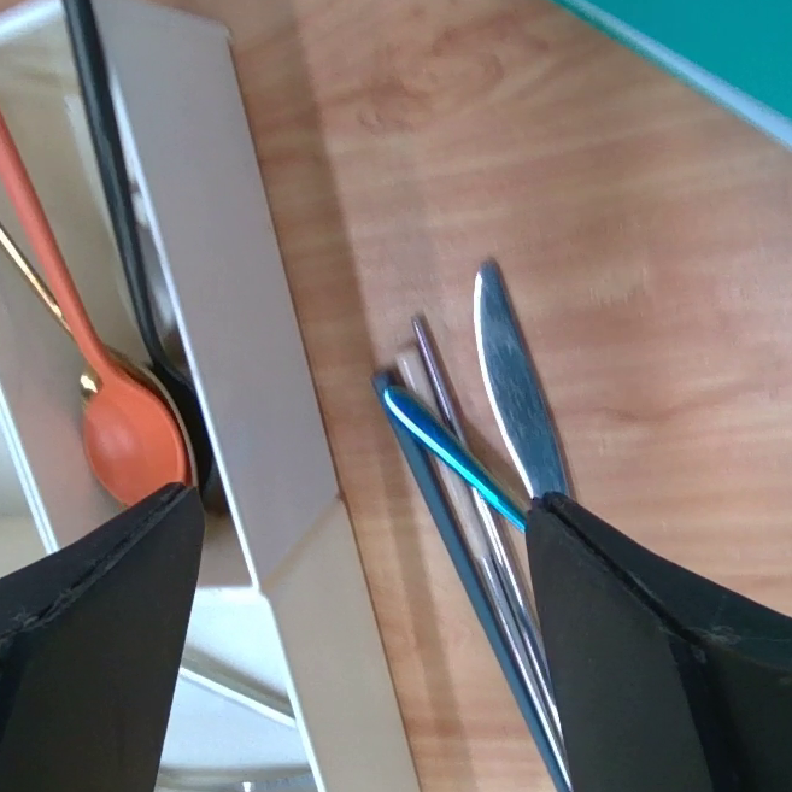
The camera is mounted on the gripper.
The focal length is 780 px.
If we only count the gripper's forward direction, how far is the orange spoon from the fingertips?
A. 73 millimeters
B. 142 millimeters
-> A. 73 millimeters
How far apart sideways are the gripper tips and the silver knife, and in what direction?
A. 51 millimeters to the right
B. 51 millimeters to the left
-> A. 51 millimeters to the right
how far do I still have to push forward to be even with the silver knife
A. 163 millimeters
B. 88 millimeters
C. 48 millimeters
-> B. 88 millimeters
